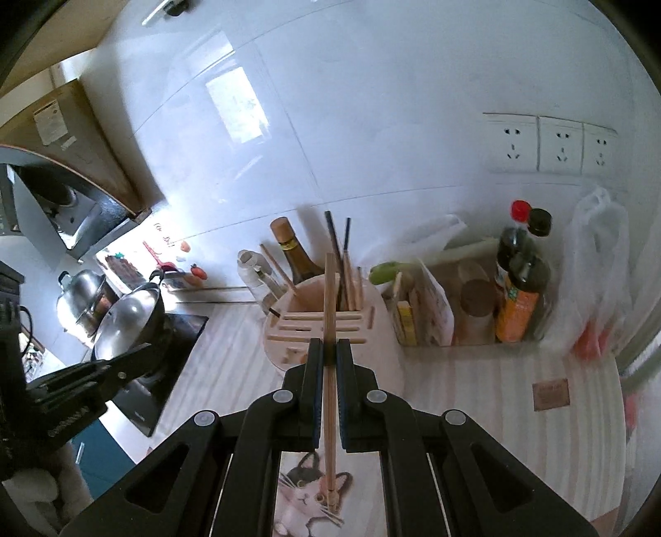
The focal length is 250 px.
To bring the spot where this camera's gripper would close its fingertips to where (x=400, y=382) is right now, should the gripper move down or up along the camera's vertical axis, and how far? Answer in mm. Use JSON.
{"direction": "down", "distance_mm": 116}

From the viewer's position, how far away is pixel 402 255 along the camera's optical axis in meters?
0.393

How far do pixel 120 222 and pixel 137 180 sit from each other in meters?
0.107

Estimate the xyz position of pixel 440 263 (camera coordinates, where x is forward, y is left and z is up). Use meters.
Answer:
(0.384, -0.174, 0.027)

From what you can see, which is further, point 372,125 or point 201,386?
point 201,386

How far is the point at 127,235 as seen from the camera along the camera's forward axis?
0.619 m

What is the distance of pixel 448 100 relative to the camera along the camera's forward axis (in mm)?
239

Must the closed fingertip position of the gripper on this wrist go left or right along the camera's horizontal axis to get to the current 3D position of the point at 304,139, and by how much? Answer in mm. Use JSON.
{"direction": "left", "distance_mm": 41}

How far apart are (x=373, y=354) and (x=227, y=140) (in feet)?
1.258

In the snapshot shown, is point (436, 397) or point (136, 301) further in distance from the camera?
point (136, 301)

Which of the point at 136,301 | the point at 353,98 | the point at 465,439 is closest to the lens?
the point at 465,439

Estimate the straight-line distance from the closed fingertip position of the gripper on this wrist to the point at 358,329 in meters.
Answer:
0.129

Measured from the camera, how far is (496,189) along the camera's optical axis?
1.002 ft

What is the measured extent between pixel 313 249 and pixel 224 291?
337mm

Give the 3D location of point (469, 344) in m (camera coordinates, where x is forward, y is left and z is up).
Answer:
(0.361, -0.222, -0.104)

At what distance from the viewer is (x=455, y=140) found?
0.907 feet

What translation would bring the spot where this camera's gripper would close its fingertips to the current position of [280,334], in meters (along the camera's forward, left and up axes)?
(0.151, 0.058, -0.025)

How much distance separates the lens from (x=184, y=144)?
363 mm

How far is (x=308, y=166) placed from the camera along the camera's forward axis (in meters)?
0.362

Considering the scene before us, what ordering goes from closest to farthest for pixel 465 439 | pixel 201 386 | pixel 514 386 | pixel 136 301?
1. pixel 465 439
2. pixel 514 386
3. pixel 201 386
4. pixel 136 301

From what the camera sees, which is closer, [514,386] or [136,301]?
[514,386]

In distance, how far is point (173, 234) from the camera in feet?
1.835

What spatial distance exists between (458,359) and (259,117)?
0.494m

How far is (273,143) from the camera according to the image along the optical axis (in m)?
0.342

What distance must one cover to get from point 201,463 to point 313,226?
0.426 meters

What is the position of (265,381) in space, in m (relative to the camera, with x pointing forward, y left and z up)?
(0.471, 0.132, -0.202)

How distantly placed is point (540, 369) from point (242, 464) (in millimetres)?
454
